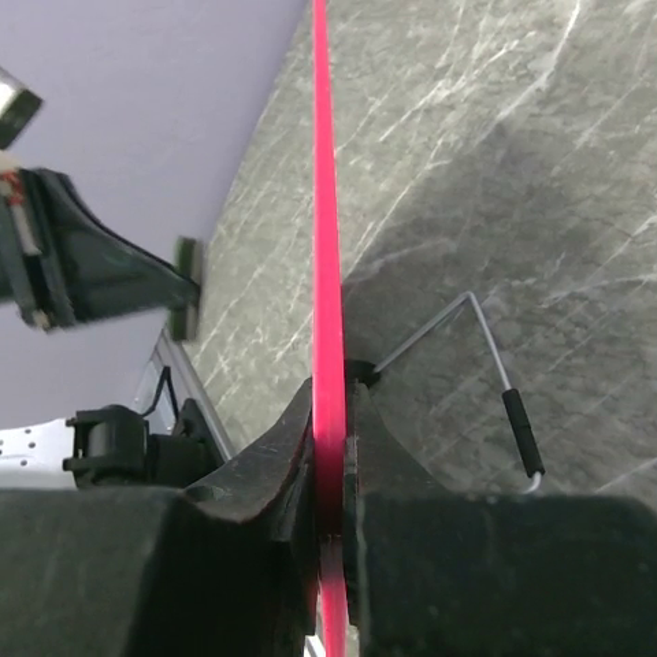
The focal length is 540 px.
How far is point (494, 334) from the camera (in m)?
0.361
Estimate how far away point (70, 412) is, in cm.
84.8
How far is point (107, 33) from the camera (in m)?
0.655
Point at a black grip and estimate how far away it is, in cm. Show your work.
Location: (519, 420)
Opposite edges: (508, 391), (536, 472)
Span in the image = √((536 - 508)² + (472 - 391)²) = 86 px
Real span ≈ 5.2 cm
Depth = focal length · real span / span in the image = 540 · 5.2 / 86 = 32.7 cm
